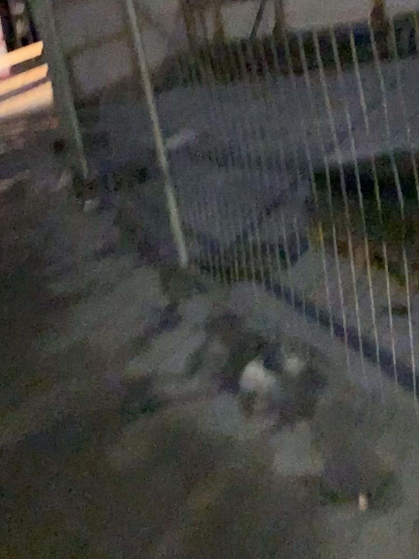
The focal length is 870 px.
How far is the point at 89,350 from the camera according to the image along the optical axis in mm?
4362

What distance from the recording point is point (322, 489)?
8.89ft

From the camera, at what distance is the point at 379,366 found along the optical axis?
2.65 m

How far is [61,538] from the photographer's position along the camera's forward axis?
2756mm

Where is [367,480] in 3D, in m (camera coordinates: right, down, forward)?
(0.48, 0.62, 2.69)

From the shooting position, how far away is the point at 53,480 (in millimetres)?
3136

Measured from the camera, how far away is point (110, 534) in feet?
8.92

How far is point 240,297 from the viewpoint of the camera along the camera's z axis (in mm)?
3767

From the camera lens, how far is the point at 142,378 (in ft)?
12.8

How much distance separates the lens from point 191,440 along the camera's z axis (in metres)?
3.22
